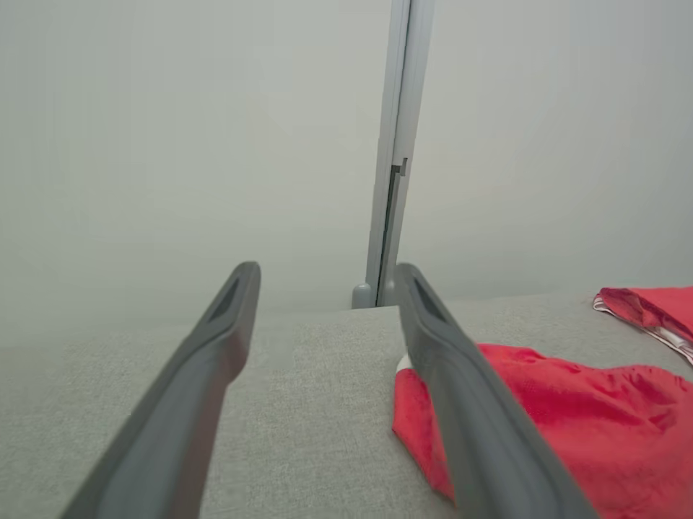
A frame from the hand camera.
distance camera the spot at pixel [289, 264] That's 681 mm.
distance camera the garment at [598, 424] That's 195 mm.
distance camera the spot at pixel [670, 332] That's 394 mm.
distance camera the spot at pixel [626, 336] That's 408 mm.
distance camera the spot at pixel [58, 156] That's 515 mm.
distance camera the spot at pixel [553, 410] That's 211 mm.
